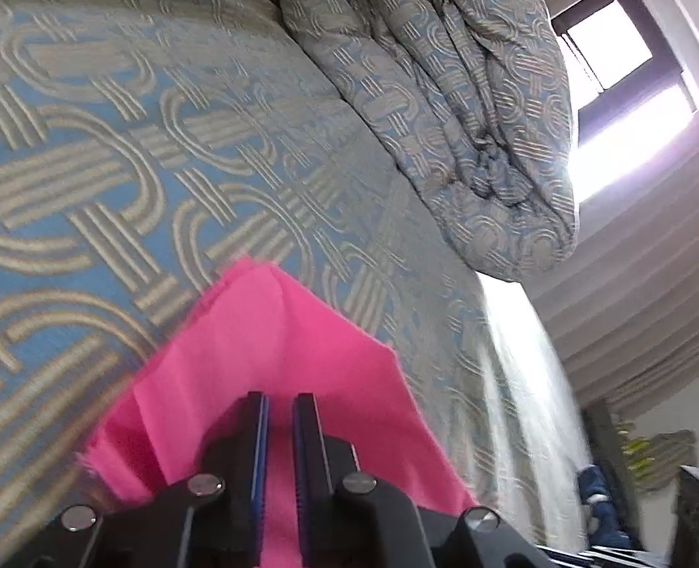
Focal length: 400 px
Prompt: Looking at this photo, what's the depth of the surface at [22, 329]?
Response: 0.072 metres, roughly.

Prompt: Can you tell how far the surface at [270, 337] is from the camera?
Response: Estimated at 0.135 metres.

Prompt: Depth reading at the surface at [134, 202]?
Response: The surface at [134, 202] sits about 0.124 metres away.

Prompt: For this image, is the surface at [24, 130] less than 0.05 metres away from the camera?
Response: no

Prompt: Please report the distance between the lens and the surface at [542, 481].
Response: Close to 0.356 metres.

